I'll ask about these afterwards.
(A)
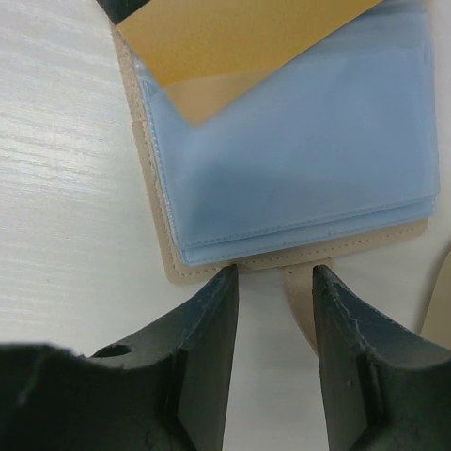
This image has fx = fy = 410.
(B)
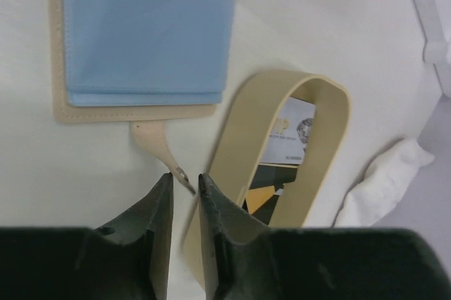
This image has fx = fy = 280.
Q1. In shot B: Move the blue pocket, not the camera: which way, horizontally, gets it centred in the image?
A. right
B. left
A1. A

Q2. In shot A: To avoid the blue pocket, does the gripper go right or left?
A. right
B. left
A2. B

